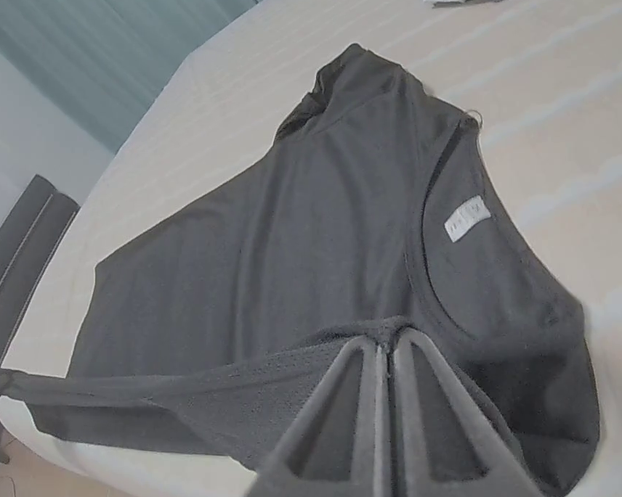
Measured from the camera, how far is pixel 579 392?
0.145 m

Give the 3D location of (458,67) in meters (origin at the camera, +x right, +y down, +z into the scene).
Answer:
(0.141, -0.170, 0.313)

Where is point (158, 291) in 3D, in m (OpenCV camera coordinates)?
(-0.185, 0.057, 0.462)

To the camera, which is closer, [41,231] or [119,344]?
[119,344]

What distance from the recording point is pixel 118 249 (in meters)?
0.629

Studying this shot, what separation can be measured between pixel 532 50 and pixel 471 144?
4.59 inches

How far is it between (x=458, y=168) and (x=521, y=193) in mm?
55

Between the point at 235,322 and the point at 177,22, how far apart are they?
6.288 ft

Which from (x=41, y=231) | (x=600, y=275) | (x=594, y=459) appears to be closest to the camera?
(x=594, y=459)

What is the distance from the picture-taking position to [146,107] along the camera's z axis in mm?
2250

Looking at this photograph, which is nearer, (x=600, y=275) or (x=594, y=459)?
(x=594, y=459)

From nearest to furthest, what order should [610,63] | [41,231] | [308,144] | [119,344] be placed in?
1. [610,63]
2. [308,144]
3. [119,344]
4. [41,231]

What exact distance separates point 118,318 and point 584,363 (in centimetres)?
51.4

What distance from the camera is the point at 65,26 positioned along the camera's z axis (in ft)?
5.928

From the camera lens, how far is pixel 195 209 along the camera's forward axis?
51.2cm

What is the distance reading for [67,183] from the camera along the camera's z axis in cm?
240.1

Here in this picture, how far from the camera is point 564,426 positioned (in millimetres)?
143

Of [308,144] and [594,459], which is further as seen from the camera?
[308,144]

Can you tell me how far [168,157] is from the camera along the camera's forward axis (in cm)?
74.1

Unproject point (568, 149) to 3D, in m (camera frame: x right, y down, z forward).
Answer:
(0.168, -0.057, 0.205)

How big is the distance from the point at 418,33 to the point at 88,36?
2.268 m

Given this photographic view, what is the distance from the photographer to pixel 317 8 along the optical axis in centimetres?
71.9

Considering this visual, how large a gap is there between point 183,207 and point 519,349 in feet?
1.576
